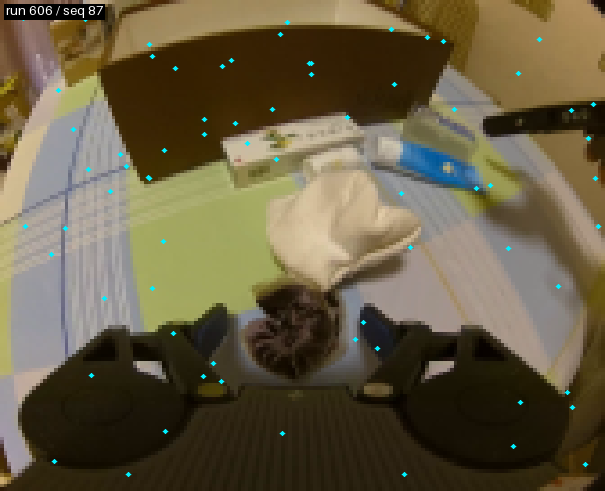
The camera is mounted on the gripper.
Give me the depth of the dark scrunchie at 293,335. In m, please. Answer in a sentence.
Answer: The estimated depth of the dark scrunchie at 293,335 from the camera is 0.135 m.
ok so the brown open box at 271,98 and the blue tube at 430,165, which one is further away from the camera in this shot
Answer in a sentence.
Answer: Of the brown open box at 271,98 and the blue tube at 430,165, the camera is farther from the blue tube.
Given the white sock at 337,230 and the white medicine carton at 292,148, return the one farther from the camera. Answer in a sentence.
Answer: When the white sock at 337,230 and the white medicine carton at 292,148 are compared by camera distance, the farther is the white medicine carton.
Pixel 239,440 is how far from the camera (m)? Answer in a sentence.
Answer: The z-distance from the camera to pixel 239,440 is 0.044 m.
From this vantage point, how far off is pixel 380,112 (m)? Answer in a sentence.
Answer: Pixel 380,112 is at a depth of 0.284 m.
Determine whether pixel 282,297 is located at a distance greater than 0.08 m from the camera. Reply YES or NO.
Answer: YES
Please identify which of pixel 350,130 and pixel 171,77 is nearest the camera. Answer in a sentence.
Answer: Depth-wise, of pixel 350,130 and pixel 171,77, the nearer is pixel 171,77.
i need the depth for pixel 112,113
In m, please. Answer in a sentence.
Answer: Looking through the camera, pixel 112,113 is about 0.156 m away.
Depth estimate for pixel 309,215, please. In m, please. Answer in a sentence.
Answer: Seen from the camera, pixel 309,215 lies at a depth of 0.174 m.
